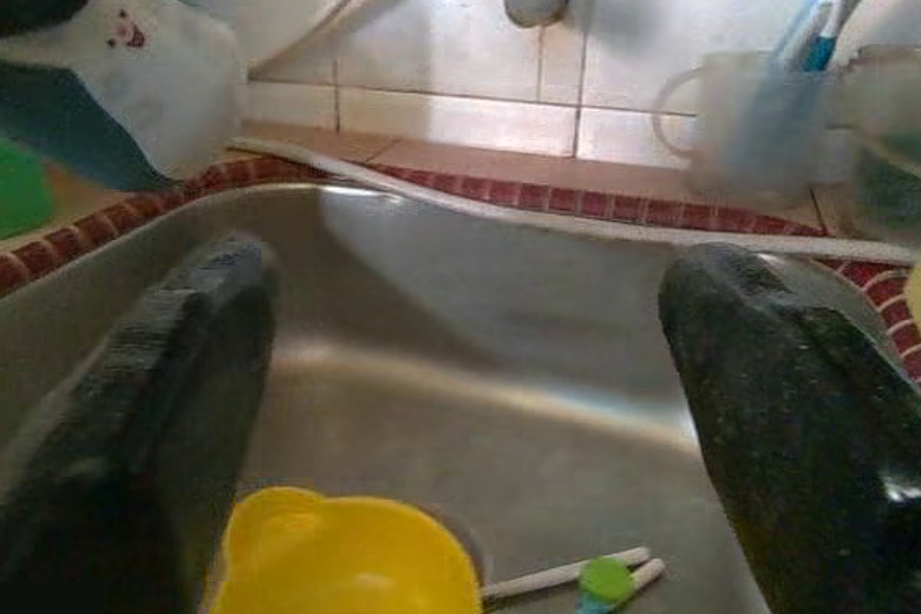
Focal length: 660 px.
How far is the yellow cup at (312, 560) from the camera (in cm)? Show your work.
Real size ~ 10.3 cm
Edges: (224, 560), (471, 560)
Size in the image = 471 - 224 = 247 px
Distance = focal length * real size / size in the image = 660 * 10.3 / 247 = 27.5 cm
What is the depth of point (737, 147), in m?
0.36
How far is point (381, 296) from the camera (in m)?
0.46
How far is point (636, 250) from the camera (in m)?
0.37
